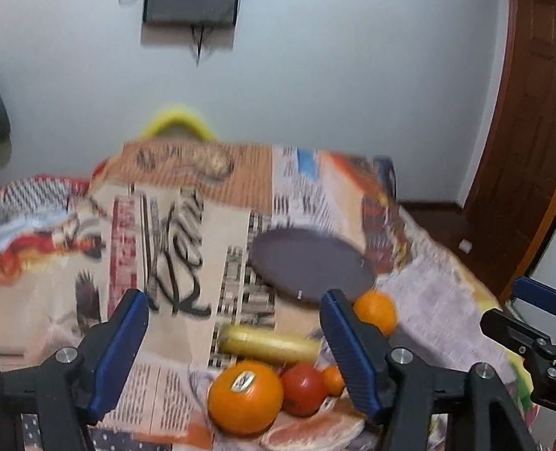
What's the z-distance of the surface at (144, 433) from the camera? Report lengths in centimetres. The surface at (144, 433) sits about 20.2 centimetres away.
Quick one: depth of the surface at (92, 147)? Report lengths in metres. Its depth is about 1.237 metres.
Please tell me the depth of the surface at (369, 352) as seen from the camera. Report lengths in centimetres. Approximately 8.1 centimetres.
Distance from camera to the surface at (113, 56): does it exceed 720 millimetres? Yes.
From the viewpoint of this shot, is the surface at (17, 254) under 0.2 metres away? No.
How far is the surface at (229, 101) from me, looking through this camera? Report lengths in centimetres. The depth is 133.8 centimetres.
